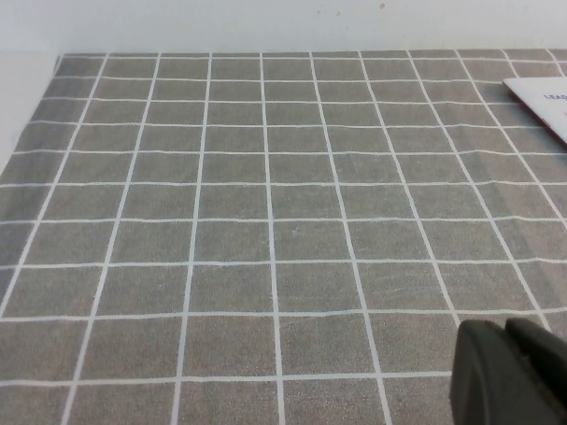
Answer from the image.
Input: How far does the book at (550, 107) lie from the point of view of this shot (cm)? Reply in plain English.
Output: Along the camera's viewing axis, the book at (550, 107) is 50.3 centimeters out.
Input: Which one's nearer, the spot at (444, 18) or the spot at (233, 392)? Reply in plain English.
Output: Comparing how far the spot at (444, 18) and the spot at (233, 392) are from the camera, the nearer is the spot at (233, 392).
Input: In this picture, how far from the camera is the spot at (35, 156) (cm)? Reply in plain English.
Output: The depth of the spot at (35, 156) is 43.9 centimeters.
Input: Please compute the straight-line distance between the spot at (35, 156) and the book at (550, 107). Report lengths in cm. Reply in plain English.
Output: The book at (550, 107) lies at a distance from the spot at (35, 156) of about 43.4 centimeters.
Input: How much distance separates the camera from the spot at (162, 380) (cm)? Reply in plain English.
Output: The spot at (162, 380) appears at a camera distance of 28.8 centimeters.
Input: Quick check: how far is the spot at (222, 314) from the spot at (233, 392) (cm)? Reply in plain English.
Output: A string stretched from the spot at (222, 314) to the spot at (233, 392) would measure 5.1 centimeters.
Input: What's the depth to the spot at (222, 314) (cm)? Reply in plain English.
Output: Seen from the camera, the spot at (222, 314) lies at a depth of 32.2 centimeters.
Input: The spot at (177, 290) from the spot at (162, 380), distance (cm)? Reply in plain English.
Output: The real-world distance between the spot at (177, 290) and the spot at (162, 380) is approximately 6.1 centimeters.
